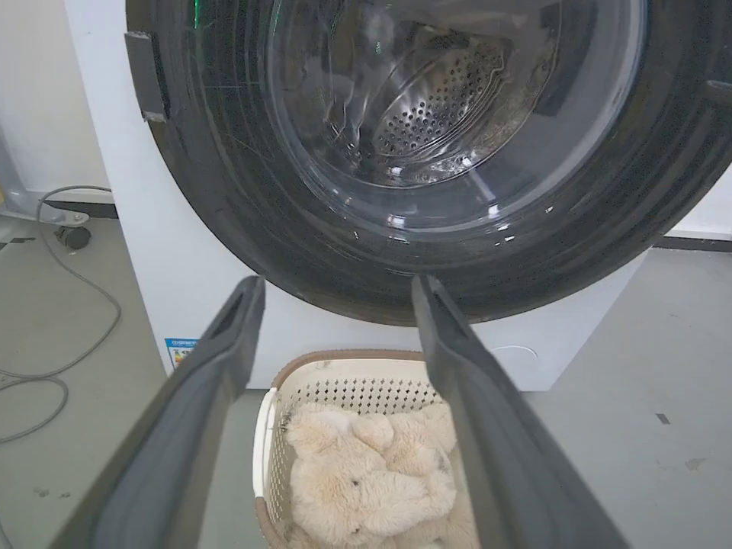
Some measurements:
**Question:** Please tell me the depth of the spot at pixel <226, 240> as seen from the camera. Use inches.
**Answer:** 14.2 in

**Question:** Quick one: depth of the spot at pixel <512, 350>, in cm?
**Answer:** 55.3 cm

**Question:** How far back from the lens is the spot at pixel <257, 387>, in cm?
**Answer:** 56.3 cm

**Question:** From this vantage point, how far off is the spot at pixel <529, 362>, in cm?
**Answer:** 58.0 cm

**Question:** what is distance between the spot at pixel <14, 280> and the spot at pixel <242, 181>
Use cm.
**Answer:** 75.3 cm

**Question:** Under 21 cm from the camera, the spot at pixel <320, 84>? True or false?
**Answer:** False

